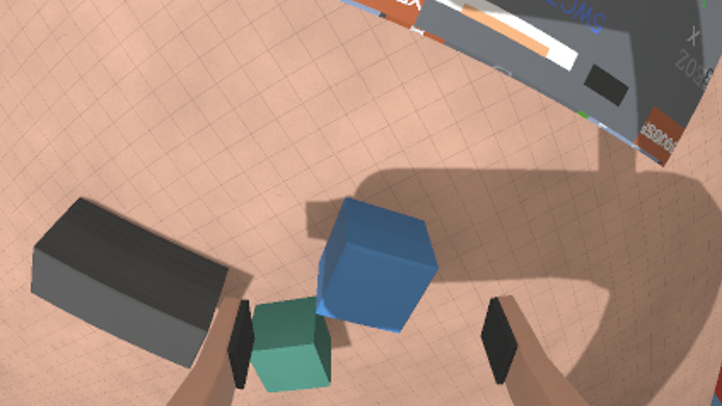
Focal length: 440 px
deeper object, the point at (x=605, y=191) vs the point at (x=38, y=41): the point at (x=605, y=191)
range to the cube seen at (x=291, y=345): 18.8 centimeters
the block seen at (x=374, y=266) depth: 16.1 centimeters
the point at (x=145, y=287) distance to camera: 16.5 centimeters
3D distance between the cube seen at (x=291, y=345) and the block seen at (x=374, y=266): 6.1 centimeters
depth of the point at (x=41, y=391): 26.5 centimeters
